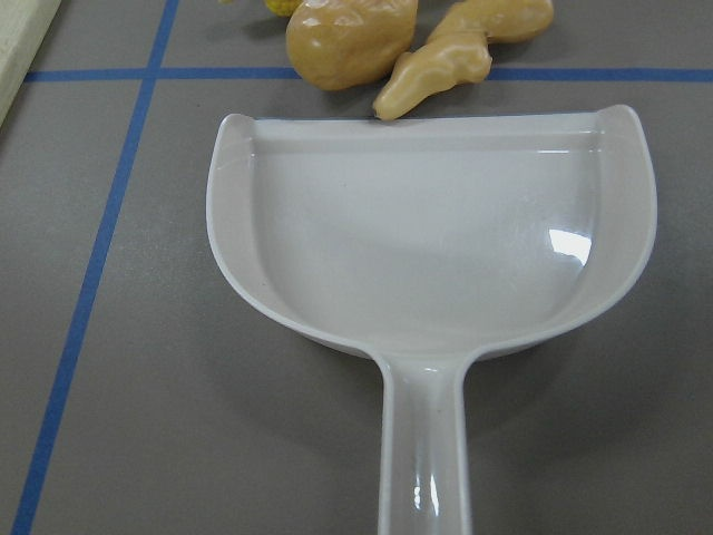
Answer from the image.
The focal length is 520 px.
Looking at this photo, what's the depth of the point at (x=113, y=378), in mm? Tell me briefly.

From where the picture was taken, the point at (x=113, y=378) is about 263mm away.

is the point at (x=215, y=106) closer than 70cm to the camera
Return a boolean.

true

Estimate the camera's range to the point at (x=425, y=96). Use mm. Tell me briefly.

From where the picture was taken, the point at (x=425, y=96) is about 294mm away.

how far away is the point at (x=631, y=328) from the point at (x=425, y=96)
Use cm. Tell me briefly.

As the crow flies, the point at (x=425, y=96) to the point at (x=631, y=328) is 16.4cm.

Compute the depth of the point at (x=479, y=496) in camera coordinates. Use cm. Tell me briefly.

The estimated depth of the point at (x=479, y=496) from the camera is 23.0cm.

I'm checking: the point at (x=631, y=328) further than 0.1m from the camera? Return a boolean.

true

